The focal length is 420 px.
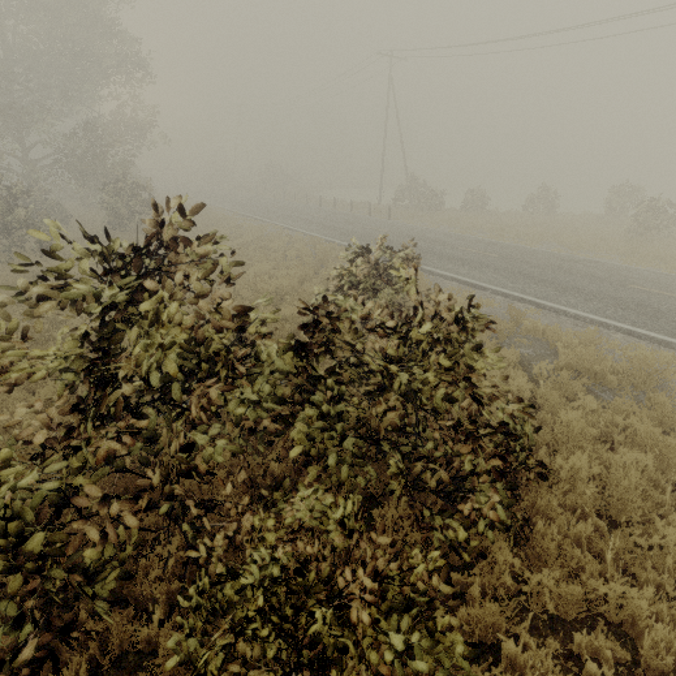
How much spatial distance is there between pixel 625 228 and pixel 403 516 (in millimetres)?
25323

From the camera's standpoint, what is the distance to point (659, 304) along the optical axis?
11.5 m

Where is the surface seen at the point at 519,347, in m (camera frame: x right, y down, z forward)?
(4.23, 0.18, 9.57)

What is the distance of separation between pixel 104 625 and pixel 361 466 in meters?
2.64

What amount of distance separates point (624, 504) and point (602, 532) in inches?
18.6

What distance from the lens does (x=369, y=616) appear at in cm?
216

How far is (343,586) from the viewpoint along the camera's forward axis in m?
2.32

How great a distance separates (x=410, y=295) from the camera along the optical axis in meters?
4.34

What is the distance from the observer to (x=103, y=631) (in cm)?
399

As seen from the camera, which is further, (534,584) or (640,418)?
(640,418)

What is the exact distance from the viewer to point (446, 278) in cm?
1487

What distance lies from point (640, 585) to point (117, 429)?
5.43 metres

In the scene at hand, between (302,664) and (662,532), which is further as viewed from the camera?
(662,532)

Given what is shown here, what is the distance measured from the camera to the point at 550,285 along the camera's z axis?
1331 cm

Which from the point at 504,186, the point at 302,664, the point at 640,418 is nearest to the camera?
the point at 302,664

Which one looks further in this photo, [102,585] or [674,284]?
[674,284]

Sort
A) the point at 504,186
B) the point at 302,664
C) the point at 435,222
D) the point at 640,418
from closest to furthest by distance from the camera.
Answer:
the point at 302,664 < the point at 640,418 < the point at 435,222 < the point at 504,186

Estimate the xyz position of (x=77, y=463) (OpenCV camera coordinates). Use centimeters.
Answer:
(-219, 104, 365)

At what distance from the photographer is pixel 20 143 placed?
85.9 ft

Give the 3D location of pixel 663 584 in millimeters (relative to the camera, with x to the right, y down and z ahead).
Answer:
(3370, 2529, 4282)

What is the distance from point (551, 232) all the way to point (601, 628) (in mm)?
22546
